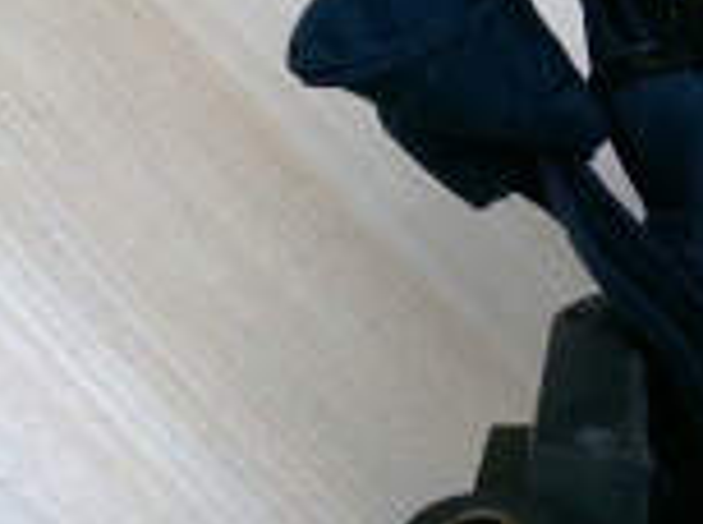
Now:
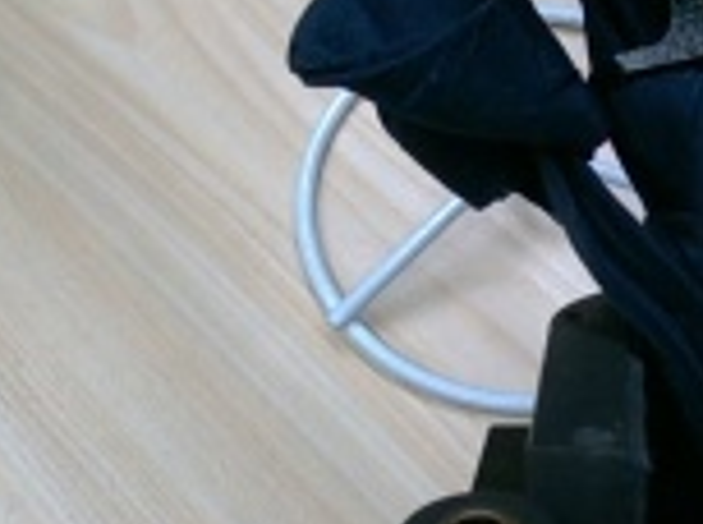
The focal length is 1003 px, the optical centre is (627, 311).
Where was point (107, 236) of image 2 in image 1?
out of view
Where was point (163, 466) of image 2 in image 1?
out of view
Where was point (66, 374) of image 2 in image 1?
out of view
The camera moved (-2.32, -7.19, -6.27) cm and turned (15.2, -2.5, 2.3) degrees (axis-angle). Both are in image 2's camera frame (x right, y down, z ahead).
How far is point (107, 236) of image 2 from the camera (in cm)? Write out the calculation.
In image 1: out of view, so can't triangulate
Estimated depth ≈ 28.3 cm
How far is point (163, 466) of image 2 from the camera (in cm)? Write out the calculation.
In image 1: out of view, so can't triangulate
Estimated depth ≈ 25.6 cm
